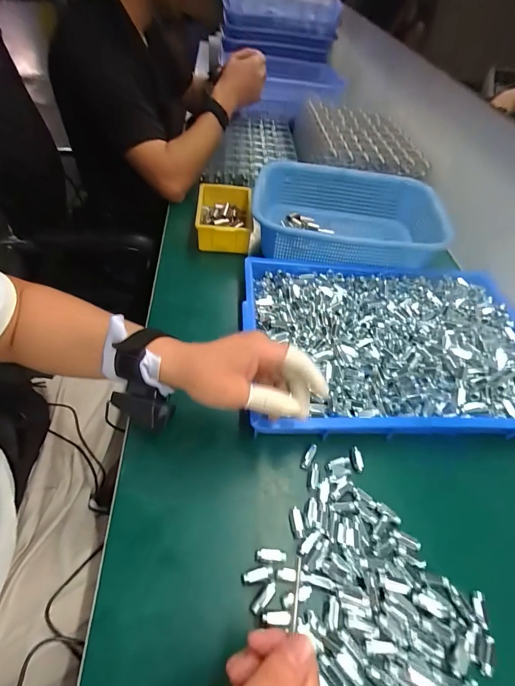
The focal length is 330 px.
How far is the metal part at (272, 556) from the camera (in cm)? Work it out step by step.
Opposite edges: (255, 555), (286, 557)
Physical size ≈ 3.0 cm
Size in the image = √((286 - 255)² + (557 - 555)²) = 31 px
Distance = focal length · physical size / size in the image = 330 · 3.0 / 31 = 31.9 cm
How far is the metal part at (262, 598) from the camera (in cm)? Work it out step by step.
Opposite edges: (275, 583), (251, 613)
Physical size ≈ 3.4 cm
Size in the image = √((275 - 251)² + (613 - 583)²) = 38 px
Distance = focal length · physical size / size in the image = 330 · 3.4 / 38 = 29.5 cm
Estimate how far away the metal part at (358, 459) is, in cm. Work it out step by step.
Opposite edges: (353, 446), (360, 473)
Physical size ≈ 3.2 cm
Size in the image = √((360 - 353)² + (473 - 446)²) = 28 px
Distance = focal length · physical size / size in the image = 330 · 3.2 / 28 = 37.7 cm
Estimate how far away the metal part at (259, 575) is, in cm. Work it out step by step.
Opposite edges: (241, 580), (273, 571)
Physical size ≈ 3.1 cm
Size in the image = √((273 - 241)² + (580 - 571)²) = 33 px
Distance = focal length · physical size / size in the image = 330 · 3.1 / 33 = 31.0 cm
